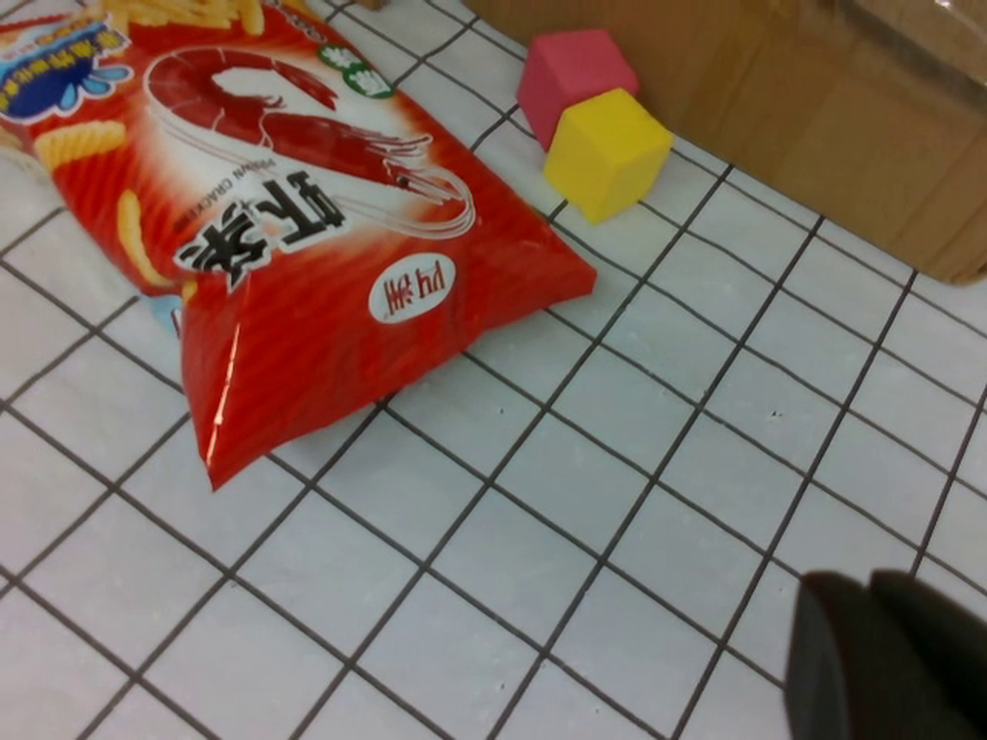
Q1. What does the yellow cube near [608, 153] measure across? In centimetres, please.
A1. 4.6 centimetres

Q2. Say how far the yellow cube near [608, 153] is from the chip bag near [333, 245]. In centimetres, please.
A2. 13.6 centimetres

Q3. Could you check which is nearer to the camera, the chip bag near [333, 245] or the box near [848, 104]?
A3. the chip bag

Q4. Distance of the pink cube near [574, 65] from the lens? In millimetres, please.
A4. 387 millimetres

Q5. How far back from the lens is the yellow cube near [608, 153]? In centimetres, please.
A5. 36.8 centimetres

